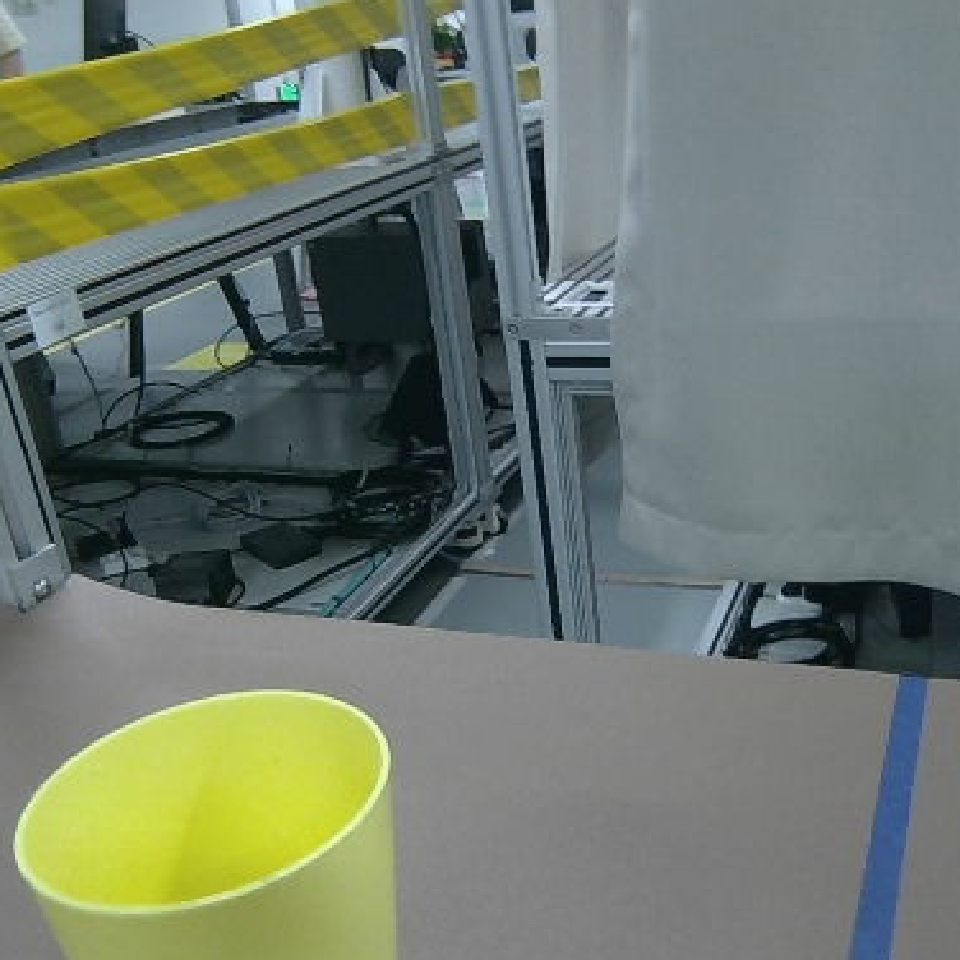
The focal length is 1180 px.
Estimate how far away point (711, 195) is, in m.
0.955
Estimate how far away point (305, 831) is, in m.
0.295
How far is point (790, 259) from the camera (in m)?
0.968
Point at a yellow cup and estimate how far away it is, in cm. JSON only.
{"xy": [208, 866], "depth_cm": 29.3}
